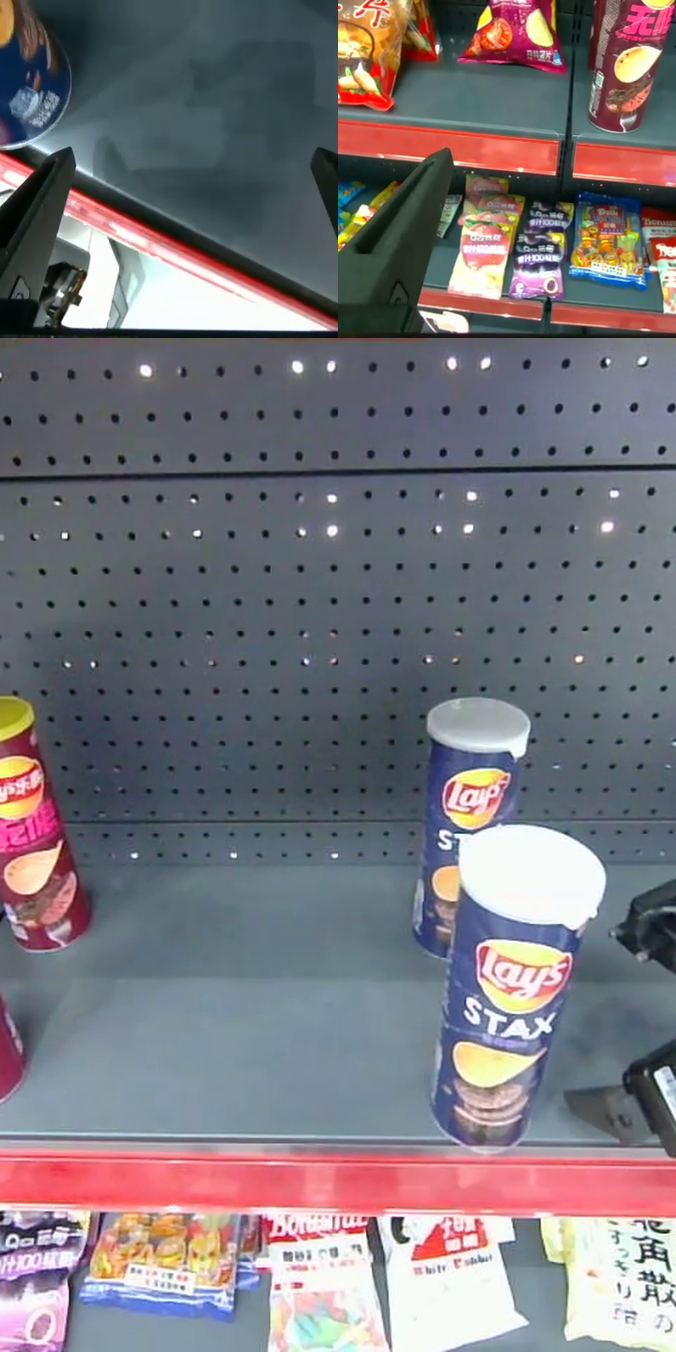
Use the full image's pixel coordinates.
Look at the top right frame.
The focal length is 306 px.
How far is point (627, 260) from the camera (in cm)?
65.1
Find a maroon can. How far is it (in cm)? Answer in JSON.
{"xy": [627, 65], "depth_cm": 29.8}
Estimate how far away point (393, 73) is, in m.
0.387
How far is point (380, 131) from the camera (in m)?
0.344
